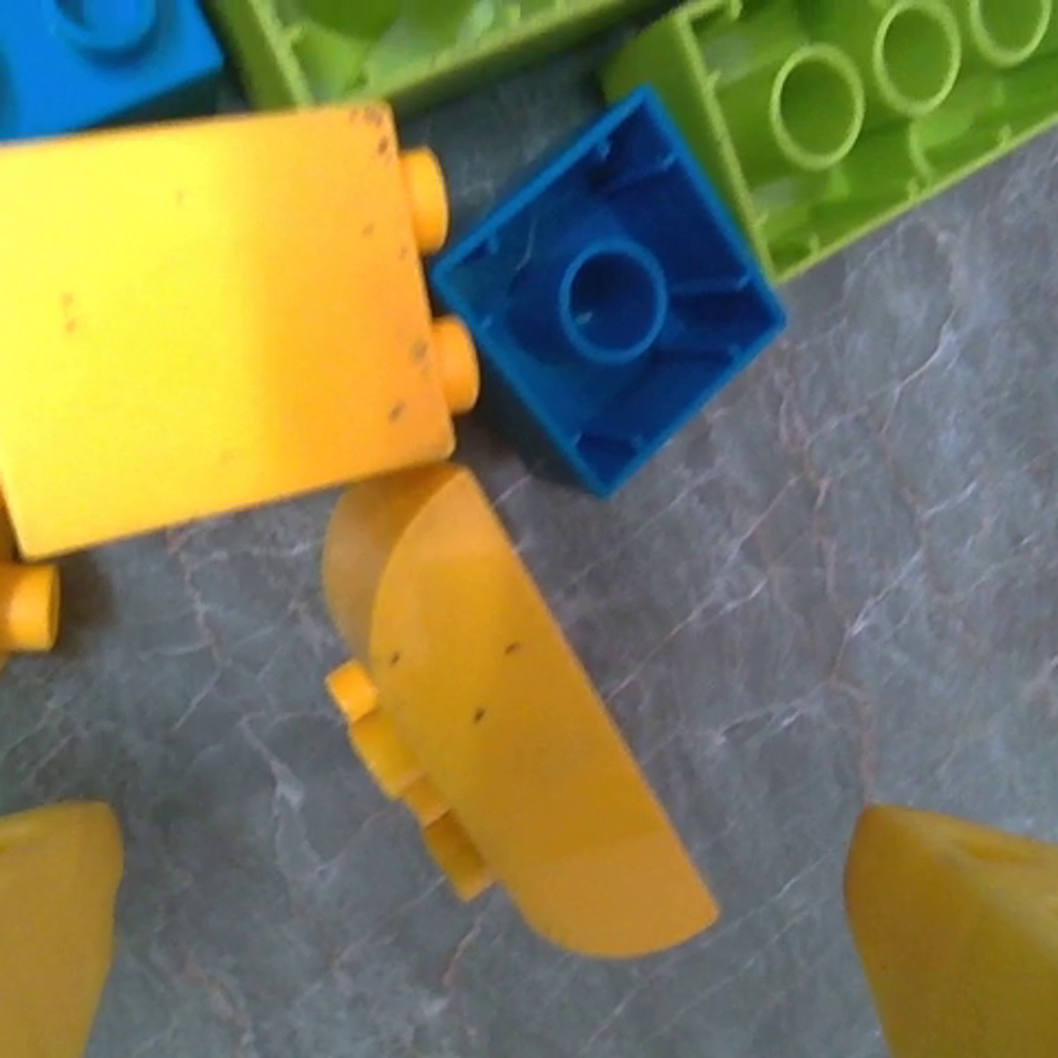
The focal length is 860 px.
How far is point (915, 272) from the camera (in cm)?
13.5
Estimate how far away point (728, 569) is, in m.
0.133
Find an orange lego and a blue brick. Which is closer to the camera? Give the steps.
Orange lego: pixel (190, 314), depth ≈ 7.1 cm
Blue brick: pixel (611, 292), depth ≈ 10.1 cm
Compare the depths: 7.1 < 10.1
Closer: orange lego
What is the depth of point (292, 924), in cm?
11.8
